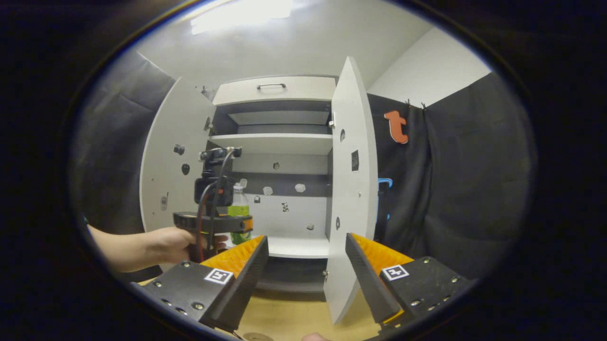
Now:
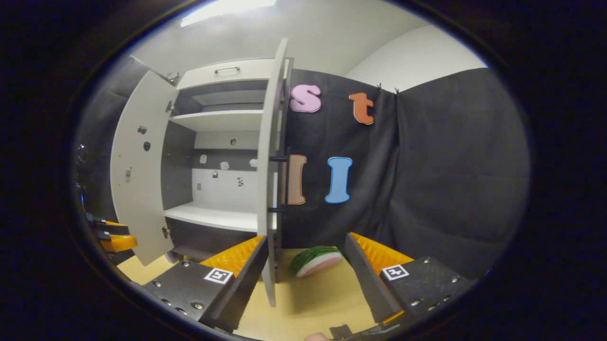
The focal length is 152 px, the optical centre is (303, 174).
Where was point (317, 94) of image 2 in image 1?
hidden
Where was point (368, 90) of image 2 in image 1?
[399, 107]
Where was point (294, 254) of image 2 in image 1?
hidden
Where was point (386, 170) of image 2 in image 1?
[422, 187]
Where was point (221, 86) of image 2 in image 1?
[264, 104]
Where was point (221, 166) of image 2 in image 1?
[264, 191]
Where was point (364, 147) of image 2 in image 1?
[402, 166]
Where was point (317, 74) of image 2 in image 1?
hidden
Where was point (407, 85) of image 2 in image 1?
[432, 100]
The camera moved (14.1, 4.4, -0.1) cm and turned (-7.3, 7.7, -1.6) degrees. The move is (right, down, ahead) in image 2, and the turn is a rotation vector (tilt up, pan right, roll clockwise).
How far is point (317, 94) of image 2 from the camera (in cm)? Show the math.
Match in image 1: hidden, so can't triangulate
Estimated depth ≈ 88.1 cm
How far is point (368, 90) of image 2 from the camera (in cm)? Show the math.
Match in image 1: (399, 107)
Lens distortion: too large to triangulate
Estimated depth ≈ 94.9 cm
